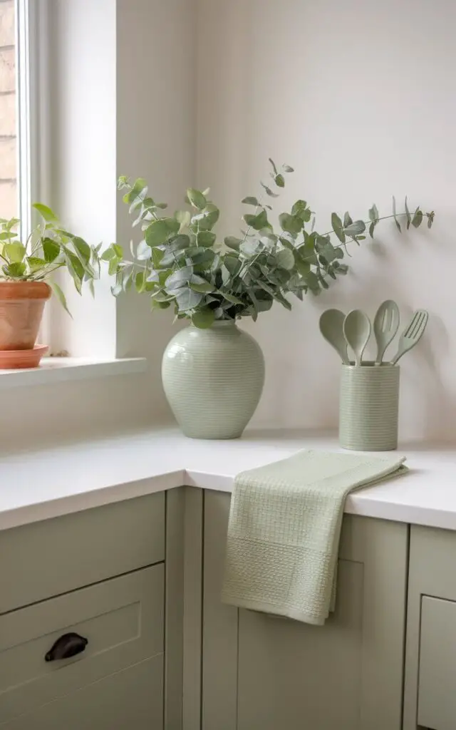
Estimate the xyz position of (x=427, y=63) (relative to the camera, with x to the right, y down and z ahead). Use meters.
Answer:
(0.42, -0.64, 1.86)

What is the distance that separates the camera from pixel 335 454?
65.4 inches

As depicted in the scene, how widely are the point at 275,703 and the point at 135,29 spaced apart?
4.85 feet

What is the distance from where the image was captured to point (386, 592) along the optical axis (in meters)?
1.37

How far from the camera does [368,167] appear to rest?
1950 mm

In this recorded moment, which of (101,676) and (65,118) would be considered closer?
(101,676)

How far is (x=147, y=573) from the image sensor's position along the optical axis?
152cm

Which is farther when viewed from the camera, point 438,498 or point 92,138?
point 92,138

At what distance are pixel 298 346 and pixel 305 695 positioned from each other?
0.87m

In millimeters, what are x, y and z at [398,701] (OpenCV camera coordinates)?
(266, 524, 1362)

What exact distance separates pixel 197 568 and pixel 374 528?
0.37 meters

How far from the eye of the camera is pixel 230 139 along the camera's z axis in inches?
85.2

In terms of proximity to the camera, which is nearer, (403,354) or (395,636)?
(395,636)

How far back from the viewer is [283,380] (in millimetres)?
2121

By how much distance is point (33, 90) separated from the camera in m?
2.05

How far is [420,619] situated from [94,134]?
4.27 feet

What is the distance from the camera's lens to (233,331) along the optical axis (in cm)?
185

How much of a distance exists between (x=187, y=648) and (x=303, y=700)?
0.25m

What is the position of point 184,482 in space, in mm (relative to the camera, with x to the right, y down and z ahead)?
(-78, 210, 1563)

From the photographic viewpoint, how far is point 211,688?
5.17 ft

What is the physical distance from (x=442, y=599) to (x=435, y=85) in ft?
3.58
